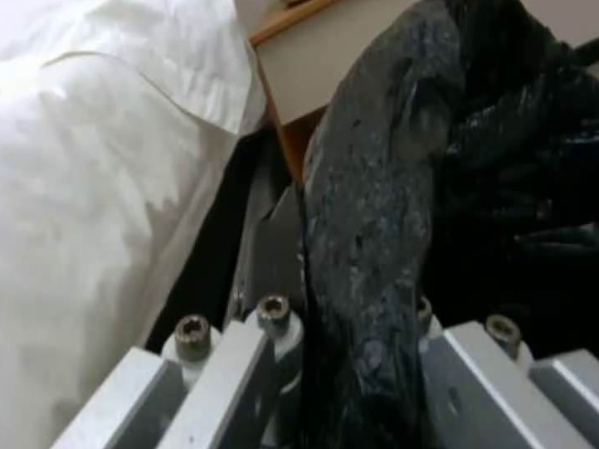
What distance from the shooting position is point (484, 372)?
8.4 centimetres

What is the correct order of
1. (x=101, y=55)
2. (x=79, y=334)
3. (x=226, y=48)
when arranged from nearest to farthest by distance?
(x=79, y=334) < (x=101, y=55) < (x=226, y=48)

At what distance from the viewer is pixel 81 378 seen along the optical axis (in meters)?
0.304

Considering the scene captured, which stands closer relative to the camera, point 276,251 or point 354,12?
point 276,251

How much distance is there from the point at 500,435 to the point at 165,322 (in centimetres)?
47.6

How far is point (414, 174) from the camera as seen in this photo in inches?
4.65

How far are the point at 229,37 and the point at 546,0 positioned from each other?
3.015 ft

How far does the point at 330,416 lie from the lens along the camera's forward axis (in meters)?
0.100

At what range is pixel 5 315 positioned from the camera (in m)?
0.270

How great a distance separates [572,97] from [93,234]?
1.221ft

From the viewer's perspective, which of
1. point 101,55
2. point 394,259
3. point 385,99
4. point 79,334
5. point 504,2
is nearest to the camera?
point 394,259

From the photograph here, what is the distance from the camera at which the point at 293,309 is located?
10.6 cm

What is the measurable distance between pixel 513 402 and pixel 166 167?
0.495 m

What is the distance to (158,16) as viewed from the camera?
588 mm

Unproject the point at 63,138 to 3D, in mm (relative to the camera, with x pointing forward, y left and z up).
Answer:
(401, 243, 67)

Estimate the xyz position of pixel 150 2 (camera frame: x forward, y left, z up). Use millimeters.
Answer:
(589, 224, 250)

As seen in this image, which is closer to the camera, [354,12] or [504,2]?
[504,2]

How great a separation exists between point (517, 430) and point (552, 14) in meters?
1.276

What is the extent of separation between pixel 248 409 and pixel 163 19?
60.1 centimetres

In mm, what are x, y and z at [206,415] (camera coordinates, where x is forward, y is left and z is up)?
(75, 18, -27)

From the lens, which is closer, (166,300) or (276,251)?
(276,251)

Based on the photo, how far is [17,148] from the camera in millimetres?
355

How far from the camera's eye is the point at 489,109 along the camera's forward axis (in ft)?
0.565
